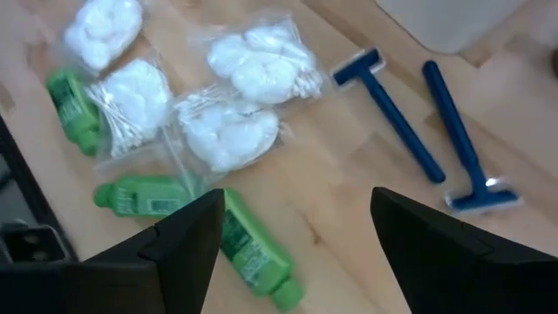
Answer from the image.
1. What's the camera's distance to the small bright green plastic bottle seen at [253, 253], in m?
Depth: 0.203 m.
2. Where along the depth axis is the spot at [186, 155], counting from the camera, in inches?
Depth: 9.2 in.
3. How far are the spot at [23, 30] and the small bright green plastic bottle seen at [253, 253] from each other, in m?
It comes to 0.402 m.
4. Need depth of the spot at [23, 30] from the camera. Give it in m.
0.351 m, roughly.
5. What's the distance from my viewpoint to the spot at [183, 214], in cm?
Maybe 8.2 cm.
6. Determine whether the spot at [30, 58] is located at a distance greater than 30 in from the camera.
nope
